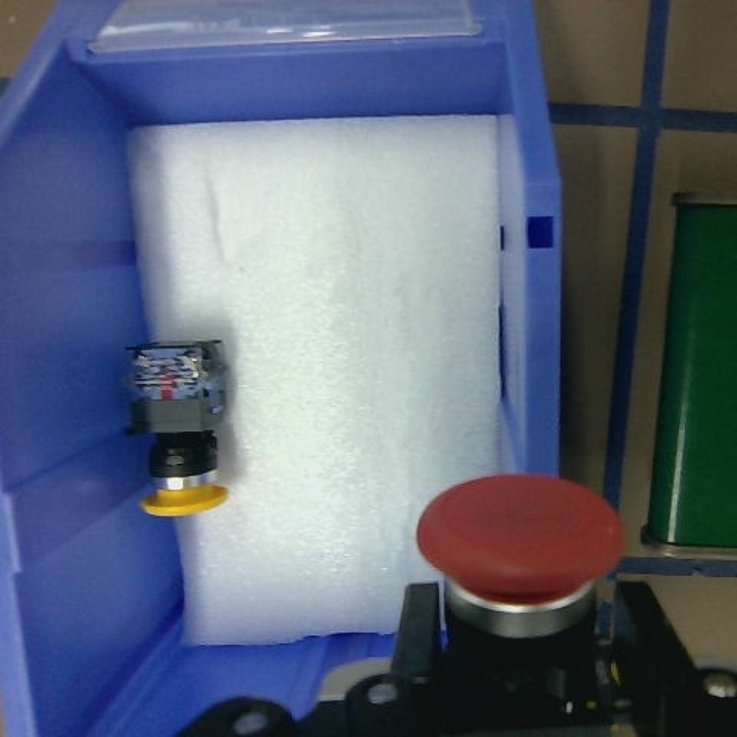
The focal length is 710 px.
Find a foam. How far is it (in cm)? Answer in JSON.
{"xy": [329, 246], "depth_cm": 33.5}
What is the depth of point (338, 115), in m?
0.328
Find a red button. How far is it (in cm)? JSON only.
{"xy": [516, 538], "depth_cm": 14.4}
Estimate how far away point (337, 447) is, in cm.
35.0
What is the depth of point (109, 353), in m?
0.314
